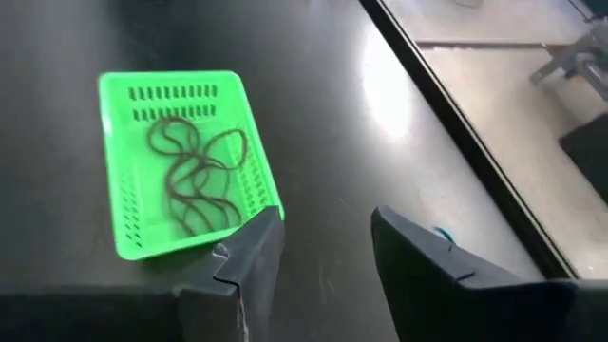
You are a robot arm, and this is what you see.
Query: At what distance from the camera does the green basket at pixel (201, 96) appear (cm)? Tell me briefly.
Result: About 29.2 centimetres.
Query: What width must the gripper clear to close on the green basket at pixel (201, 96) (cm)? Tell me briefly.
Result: About 11.5 centimetres across.
